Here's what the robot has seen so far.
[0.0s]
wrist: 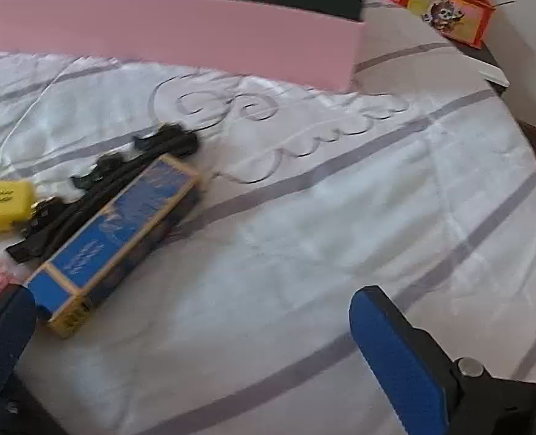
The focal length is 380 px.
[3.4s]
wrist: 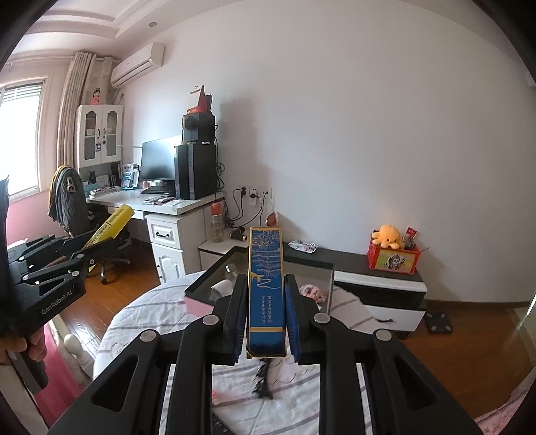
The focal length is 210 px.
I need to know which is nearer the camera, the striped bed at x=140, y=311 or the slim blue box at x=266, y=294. The slim blue box.
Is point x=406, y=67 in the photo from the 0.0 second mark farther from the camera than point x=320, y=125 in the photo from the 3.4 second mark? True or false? False.
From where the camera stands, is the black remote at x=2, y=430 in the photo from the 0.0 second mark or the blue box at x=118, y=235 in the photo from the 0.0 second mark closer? The black remote.
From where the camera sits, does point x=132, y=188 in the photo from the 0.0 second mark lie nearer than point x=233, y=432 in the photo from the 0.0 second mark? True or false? False.
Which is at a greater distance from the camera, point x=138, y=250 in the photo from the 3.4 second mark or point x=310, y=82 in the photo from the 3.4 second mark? Point x=138, y=250 in the photo from the 3.4 second mark.
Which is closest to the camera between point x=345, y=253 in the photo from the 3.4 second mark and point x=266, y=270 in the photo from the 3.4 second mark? Point x=266, y=270 in the photo from the 3.4 second mark.
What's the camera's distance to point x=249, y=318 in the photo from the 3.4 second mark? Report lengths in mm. 88 millimeters.
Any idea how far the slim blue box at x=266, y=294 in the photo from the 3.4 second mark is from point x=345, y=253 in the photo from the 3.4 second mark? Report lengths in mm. 1379 millimeters.
